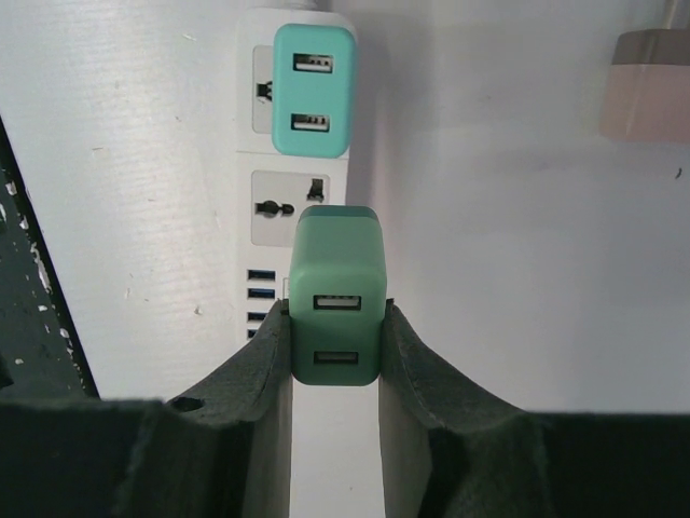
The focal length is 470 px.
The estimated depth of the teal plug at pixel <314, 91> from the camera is 6.3 inches.
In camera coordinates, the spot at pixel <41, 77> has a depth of 8.3 inches.
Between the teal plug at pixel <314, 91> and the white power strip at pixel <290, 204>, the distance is 2.0 inches.
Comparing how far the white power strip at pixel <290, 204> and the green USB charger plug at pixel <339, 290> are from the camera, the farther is the white power strip.
